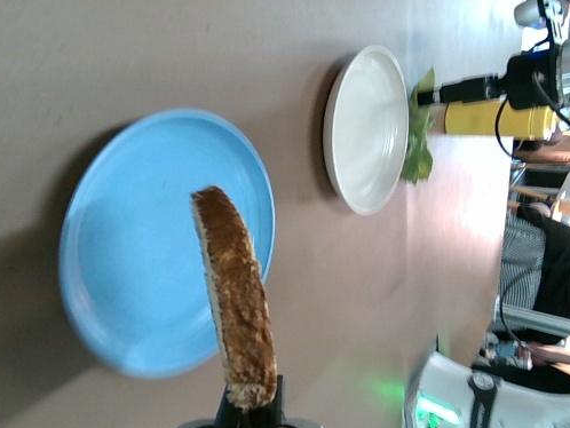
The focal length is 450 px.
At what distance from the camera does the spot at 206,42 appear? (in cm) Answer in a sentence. Seen from the camera, the spot at 206,42 lies at a depth of 36.8 cm.
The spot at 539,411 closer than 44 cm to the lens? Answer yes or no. no
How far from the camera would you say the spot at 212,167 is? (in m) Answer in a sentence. In this image, the depth of the spot at 212,167 is roughly 0.381 m.
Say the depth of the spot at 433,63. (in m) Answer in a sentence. The spot at 433,63 sits 0.772 m from the camera.
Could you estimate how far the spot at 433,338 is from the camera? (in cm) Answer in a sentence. Seen from the camera, the spot at 433,338 lies at a depth of 101.1 cm.
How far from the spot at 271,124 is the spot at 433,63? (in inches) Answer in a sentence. Measured point to point, the spot at 433,63 and the spot at 271,124 are 17.9 in apart.
